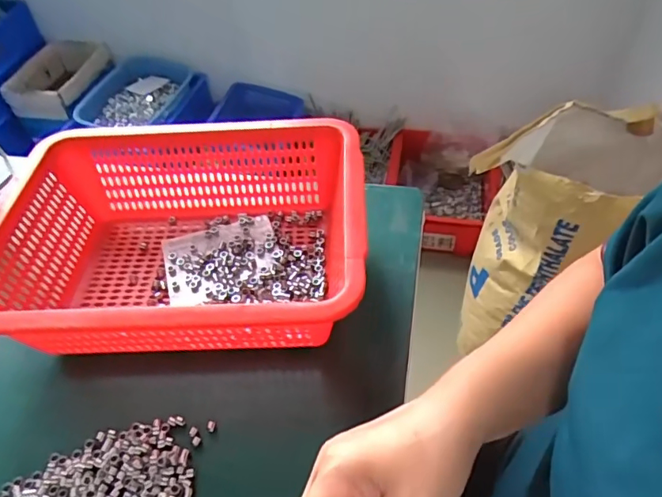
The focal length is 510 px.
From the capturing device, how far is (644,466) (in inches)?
7.85

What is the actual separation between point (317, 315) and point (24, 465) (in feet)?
0.824

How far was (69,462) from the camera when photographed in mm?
382

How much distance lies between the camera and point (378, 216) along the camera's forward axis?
0.524 m

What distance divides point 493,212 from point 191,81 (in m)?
1.204

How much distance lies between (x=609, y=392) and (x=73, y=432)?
0.374 m

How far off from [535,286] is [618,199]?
0.863 ft

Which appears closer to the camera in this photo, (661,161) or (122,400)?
(122,400)

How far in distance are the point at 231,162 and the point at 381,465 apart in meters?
0.350

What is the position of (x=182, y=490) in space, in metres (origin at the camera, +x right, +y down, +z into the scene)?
(-0.103, 0.168, 0.360)

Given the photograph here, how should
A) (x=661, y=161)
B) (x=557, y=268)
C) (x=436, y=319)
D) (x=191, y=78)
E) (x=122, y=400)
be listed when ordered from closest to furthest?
(x=122, y=400) < (x=557, y=268) < (x=661, y=161) < (x=436, y=319) < (x=191, y=78)

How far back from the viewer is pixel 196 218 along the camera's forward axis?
0.544 m

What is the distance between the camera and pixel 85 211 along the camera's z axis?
533mm

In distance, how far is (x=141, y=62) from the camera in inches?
72.84

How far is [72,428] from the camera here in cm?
40.1

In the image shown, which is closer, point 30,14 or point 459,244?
point 459,244

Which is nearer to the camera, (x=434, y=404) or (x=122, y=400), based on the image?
(x=434, y=404)

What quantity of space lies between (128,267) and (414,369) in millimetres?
881

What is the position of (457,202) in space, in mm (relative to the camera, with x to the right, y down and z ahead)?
(420, -151, 1681)

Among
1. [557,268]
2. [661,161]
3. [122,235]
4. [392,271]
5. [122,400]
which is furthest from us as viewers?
[661,161]

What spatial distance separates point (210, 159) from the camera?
518mm

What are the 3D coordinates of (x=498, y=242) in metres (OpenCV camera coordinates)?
(0.368, -0.013, 1.109)

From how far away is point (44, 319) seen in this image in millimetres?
352
